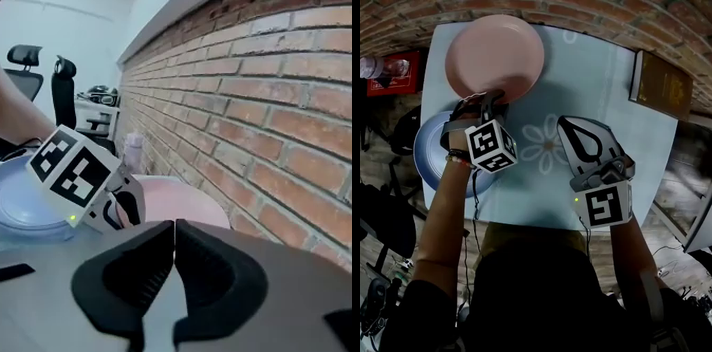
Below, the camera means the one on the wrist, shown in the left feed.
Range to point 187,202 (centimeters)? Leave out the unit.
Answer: 43.8
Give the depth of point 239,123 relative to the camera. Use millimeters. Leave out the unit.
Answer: 371
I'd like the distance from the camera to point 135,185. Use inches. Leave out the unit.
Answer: 10.1
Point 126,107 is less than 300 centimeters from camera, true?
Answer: Yes
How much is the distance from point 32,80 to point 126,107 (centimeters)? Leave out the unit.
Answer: 95.8
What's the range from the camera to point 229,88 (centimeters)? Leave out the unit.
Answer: 39.0
